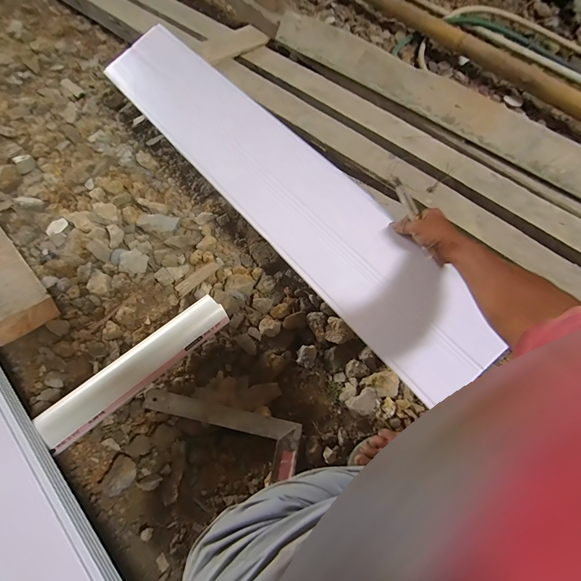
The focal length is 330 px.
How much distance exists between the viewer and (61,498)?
502mm

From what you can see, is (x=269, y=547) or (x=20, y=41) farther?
(x=20, y=41)

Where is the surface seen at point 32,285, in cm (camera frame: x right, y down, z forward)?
(-54.8, -1.0, 70.6)

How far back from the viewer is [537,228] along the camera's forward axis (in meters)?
0.782

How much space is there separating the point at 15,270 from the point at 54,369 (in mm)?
232

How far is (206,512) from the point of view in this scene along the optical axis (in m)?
0.594

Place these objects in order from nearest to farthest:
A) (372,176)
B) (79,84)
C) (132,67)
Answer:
(372,176), (132,67), (79,84)

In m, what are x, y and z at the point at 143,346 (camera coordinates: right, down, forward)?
(-0.280, 0.107, 0.636)

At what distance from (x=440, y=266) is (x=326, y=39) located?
0.871 m

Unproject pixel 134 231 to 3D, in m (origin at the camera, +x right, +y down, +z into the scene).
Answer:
(-0.409, -0.154, 0.873)

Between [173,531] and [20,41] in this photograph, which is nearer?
[173,531]

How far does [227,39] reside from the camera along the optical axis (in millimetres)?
1154

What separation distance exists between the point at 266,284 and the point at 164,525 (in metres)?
0.496

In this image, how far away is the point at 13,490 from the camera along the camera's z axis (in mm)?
505

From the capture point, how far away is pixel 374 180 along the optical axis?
826 millimetres

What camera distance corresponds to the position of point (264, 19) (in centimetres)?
114.5

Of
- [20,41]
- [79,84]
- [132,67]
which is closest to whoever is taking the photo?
[132,67]

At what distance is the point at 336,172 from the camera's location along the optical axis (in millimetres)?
701

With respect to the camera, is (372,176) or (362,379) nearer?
(362,379)

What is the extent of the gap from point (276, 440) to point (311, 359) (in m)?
0.176

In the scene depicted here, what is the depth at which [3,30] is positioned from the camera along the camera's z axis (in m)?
1.355

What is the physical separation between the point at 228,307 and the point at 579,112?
1.180 m

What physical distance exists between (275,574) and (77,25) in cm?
192.5
